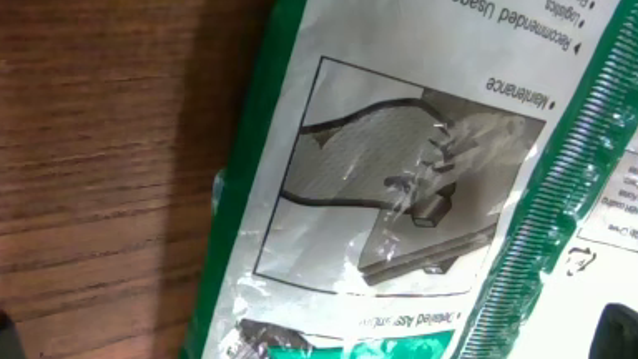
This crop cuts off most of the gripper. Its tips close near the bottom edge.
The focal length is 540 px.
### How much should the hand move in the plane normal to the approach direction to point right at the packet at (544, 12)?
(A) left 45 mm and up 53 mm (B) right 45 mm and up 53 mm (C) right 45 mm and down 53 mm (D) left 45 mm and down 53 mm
B

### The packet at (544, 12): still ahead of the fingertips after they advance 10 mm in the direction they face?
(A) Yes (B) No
A

